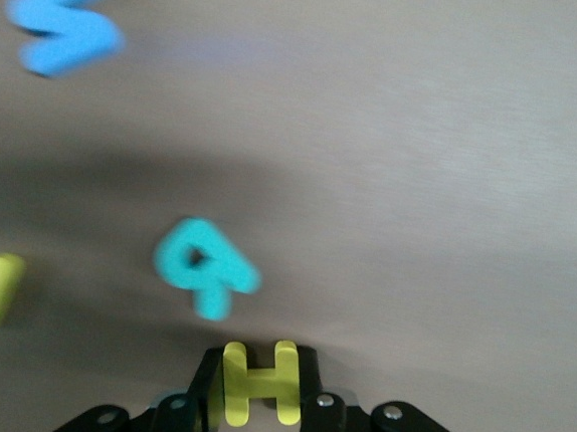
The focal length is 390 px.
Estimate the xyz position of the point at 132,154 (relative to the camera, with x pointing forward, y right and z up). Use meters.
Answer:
(0.145, -0.058, 0.023)

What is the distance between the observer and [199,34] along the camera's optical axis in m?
0.140

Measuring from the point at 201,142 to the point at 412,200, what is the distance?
81 millimetres

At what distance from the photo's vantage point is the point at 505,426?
156mm

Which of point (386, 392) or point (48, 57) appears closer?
point (48, 57)

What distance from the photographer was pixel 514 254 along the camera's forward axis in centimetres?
14.8

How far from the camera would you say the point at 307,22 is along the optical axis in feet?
0.457

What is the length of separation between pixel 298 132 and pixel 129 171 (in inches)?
2.55

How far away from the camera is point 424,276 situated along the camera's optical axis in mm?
149

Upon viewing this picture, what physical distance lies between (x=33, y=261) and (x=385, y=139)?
14.3cm

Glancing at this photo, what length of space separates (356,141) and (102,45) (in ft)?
0.311

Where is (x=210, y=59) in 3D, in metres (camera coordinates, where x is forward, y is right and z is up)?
(0.141, -0.028, 0.056)

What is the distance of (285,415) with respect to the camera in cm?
14.3

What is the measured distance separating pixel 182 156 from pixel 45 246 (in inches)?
2.55

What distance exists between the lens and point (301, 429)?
0.102 metres

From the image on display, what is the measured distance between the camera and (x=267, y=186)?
0.146 m

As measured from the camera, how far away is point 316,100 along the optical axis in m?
0.142

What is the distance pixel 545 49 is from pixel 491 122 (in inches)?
1.21

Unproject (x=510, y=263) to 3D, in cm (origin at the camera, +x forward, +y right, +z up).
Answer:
(14.8, 8.5, -1.8)
